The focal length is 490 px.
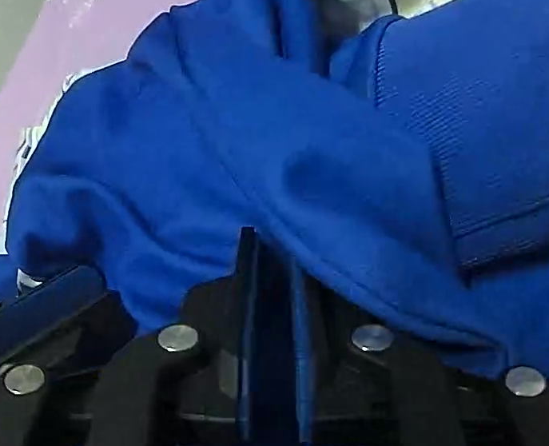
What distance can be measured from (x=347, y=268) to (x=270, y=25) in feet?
0.27

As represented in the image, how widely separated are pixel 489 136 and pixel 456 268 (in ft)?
0.09

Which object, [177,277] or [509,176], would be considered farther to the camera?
[177,277]

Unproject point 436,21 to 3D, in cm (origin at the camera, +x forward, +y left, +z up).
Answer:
(11.2, -4.1, 4.9)

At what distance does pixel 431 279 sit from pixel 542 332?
0.094ft

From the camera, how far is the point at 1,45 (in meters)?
1.13

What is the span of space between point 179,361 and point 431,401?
40mm

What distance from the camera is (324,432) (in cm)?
7.1

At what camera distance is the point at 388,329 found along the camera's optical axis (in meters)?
0.09

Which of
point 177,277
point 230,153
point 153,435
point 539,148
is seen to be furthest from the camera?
point 177,277

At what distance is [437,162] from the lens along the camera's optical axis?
0.333 feet

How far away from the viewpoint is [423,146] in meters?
0.10

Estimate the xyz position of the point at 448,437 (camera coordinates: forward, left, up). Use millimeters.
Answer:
(62, -24, -31)

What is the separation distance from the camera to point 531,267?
0.319 feet

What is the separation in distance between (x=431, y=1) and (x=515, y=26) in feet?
0.17

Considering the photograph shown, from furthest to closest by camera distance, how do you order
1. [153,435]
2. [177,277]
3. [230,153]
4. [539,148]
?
[177,277] > [230,153] > [539,148] > [153,435]

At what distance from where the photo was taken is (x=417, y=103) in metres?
0.11

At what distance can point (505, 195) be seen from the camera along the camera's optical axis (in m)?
0.09

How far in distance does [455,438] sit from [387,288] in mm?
35

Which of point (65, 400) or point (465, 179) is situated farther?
point (465, 179)

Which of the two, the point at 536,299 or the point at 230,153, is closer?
the point at 536,299

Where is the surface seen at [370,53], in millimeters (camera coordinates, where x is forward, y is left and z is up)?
(123, -26, 44)

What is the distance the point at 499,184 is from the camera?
3.72 inches
